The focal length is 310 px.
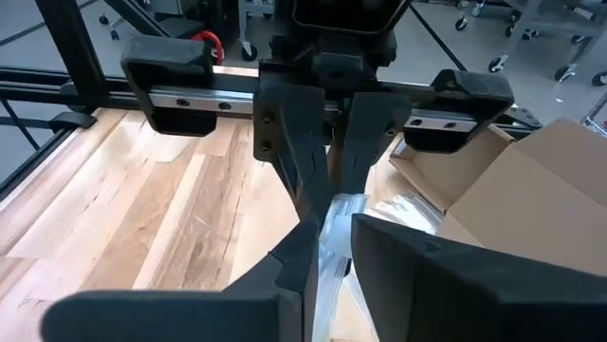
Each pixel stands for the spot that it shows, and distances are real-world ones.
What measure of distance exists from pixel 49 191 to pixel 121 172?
0.08m

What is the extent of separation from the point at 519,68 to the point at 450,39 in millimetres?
685

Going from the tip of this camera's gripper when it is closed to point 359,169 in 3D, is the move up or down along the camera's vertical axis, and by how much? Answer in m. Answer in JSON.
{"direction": "up", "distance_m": 0.020}

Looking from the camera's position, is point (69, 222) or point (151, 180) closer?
point (69, 222)

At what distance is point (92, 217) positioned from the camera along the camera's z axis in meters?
0.34

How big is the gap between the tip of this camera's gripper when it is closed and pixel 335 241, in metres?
0.01

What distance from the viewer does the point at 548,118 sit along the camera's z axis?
2.10m

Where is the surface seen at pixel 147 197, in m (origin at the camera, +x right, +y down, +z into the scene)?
(-0.188, 0.029, 0.363)

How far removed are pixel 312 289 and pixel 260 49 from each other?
8.506 feet

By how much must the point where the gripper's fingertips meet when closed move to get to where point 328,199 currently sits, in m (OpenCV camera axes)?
(-0.001, -0.008, 0.018)

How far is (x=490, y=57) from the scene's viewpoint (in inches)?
108.34

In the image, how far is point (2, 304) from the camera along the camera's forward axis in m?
0.26

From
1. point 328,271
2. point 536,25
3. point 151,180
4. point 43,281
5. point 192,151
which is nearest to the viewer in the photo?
point 328,271

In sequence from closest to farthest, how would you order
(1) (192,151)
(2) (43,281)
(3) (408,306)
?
(3) (408,306) < (2) (43,281) < (1) (192,151)

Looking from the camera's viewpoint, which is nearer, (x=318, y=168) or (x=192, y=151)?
(x=318, y=168)

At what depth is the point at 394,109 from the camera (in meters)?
0.14

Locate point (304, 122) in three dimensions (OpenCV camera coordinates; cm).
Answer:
(0.0, -2.2, 13.6)

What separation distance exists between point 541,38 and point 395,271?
4.47 m

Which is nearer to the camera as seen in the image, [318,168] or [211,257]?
[318,168]

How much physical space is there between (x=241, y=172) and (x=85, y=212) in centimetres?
18.0

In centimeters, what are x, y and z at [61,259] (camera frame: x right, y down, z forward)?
(-23.8, 8.5, 29.6)

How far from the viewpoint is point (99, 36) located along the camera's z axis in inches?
95.30

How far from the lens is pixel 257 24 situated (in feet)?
9.28

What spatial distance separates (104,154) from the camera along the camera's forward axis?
410 millimetres

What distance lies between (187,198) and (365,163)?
28.7 centimetres

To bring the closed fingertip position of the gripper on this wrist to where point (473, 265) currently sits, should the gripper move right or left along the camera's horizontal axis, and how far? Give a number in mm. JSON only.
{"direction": "right", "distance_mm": 18}

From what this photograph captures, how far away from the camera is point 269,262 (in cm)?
6.9
